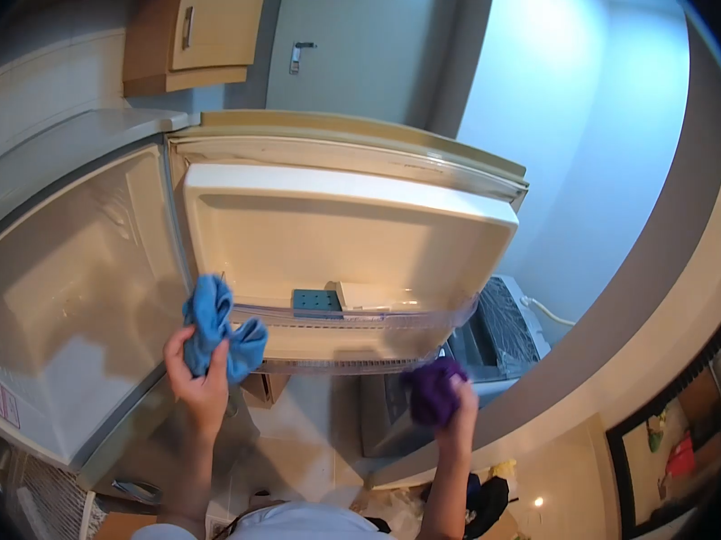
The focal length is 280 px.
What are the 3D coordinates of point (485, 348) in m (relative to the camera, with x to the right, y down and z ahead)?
(0.383, 0.239, 0.760)

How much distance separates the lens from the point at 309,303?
0.412m

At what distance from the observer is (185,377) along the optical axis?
22.7cm

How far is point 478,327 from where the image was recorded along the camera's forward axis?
0.824m

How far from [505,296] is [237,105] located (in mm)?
1326

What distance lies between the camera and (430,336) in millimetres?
586

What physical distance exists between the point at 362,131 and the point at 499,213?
0.218 m

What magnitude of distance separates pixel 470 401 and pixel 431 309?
0.663ft

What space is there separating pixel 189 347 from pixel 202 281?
0.071 metres

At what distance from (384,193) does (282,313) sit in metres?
0.224

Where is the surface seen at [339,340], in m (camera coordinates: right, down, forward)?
(-0.041, 0.143, 0.544)

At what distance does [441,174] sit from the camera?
13.36 inches

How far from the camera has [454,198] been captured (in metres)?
0.340

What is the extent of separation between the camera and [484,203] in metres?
0.354

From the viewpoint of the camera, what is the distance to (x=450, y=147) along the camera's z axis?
1.141 ft

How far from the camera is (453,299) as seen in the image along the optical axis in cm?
47.5

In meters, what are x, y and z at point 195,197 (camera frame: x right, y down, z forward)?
(-0.176, -0.078, 0.250)
